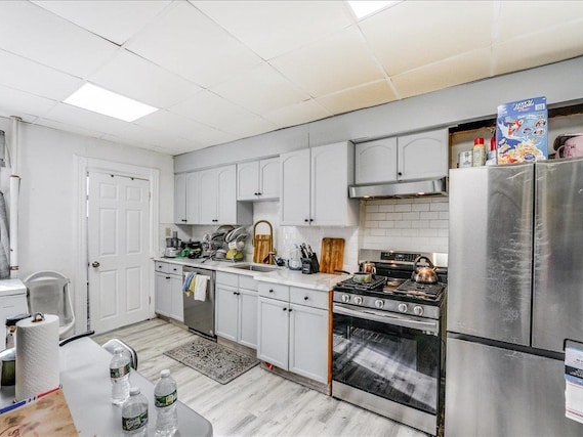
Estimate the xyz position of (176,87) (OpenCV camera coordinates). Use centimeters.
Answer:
(-93, -107, 231)

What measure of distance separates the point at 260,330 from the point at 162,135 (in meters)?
2.61

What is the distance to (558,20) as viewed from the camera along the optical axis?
5.02ft

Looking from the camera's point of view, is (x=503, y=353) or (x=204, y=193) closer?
(x=503, y=353)

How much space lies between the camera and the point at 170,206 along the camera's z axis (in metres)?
4.57

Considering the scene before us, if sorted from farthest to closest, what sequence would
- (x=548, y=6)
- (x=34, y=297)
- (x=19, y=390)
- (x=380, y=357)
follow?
1. (x=34, y=297)
2. (x=380, y=357)
3. (x=548, y=6)
4. (x=19, y=390)

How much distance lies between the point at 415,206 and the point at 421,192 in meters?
0.42

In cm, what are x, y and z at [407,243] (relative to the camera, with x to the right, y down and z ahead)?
(111, 24, 271)

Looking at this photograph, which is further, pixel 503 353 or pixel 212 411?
pixel 212 411

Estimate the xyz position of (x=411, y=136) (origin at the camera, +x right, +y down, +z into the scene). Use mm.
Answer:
(1052, -718, 2481)

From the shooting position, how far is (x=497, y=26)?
158cm

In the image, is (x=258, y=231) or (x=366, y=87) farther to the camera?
(x=258, y=231)

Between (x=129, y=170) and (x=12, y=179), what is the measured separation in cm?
125

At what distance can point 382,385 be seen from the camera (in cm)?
214

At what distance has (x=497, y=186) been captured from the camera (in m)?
1.72

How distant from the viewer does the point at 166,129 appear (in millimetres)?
3317

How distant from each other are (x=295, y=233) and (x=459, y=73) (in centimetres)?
224

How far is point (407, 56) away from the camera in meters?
1.88

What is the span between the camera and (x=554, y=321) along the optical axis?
154 centimetres

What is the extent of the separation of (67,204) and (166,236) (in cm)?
134

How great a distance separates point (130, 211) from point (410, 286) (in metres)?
3.77

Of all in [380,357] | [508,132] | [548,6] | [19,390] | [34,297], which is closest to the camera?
[19,390]

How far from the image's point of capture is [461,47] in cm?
178
